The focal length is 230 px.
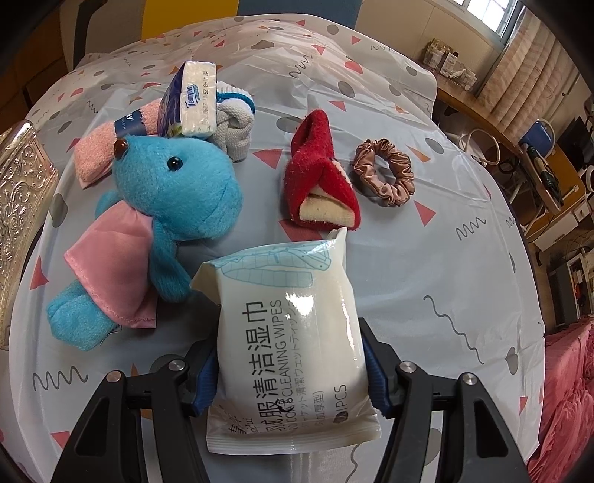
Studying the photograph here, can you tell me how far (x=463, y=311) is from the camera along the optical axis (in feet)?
0.461

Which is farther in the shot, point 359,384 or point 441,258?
point 441,258

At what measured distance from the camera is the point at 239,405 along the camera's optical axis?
7.2cm

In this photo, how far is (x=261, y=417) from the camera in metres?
0.071

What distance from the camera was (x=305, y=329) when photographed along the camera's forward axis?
0.263 ft

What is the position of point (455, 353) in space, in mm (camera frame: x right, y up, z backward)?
(120, -69, -125)

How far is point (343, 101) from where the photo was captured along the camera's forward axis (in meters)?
0.233

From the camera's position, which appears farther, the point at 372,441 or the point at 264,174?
the point at 264,174

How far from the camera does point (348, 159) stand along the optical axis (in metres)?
0.185

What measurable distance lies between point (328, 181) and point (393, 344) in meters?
0.104

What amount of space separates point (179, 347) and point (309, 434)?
79 millimetres

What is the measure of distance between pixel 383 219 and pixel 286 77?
8.00 inches

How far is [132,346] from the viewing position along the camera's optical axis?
0.329ft

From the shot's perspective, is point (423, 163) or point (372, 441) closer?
point (372, 441)

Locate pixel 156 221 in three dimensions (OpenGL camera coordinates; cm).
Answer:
(-6.6, 1.9, -9.7)

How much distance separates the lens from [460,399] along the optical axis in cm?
5.2

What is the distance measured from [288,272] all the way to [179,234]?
0.061 meters

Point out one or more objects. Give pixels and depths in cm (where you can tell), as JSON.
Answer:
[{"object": "grey cloth", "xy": [237, 130], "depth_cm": 13.5}, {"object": "red cloth", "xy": [319, 178], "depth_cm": 12.0}, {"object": "patterned tablecloth", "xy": [463, 260], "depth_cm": 16.2}, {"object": "tissue pack", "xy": [196, 100], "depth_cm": 9.9}, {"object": "blue plush toy", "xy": [174, 200], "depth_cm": 9.2}, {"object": "pink towel roll", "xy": [97, 152]}]
